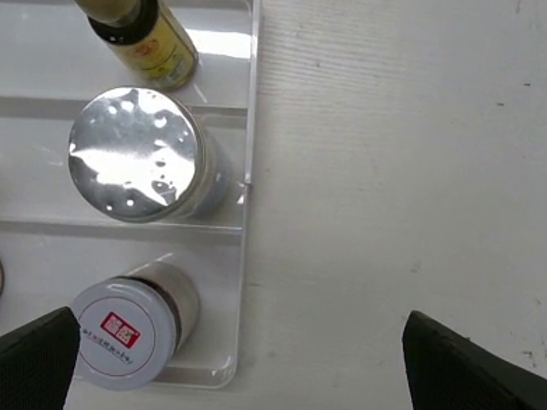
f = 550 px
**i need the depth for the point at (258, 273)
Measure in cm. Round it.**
39 centimeters

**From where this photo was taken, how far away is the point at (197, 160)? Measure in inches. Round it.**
9 inches

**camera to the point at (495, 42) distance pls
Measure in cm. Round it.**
38 centimeters

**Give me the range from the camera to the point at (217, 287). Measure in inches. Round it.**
15 inches

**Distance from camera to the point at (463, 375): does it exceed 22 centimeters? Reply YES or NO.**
NO

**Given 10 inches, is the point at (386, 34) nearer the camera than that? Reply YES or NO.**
NO

